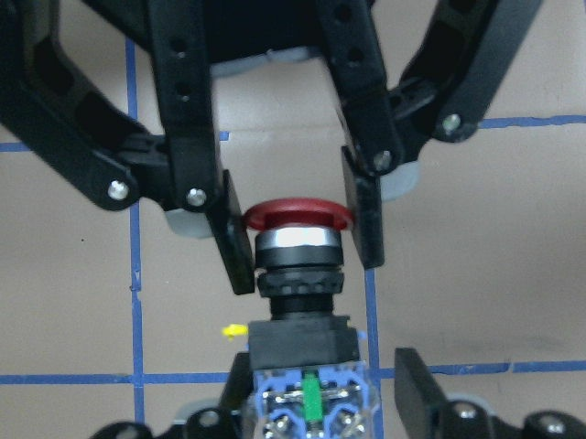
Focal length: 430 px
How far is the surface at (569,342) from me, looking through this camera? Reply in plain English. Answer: The estimated depth of the surface at (569,342) from the camera is 41.4 cm.
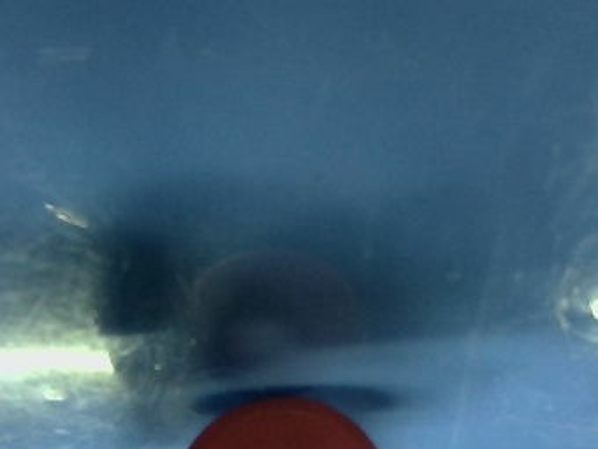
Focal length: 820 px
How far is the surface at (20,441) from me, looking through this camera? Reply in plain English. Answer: The estimated depth of the surface at (20,441) from the camera is 16.0 cm.
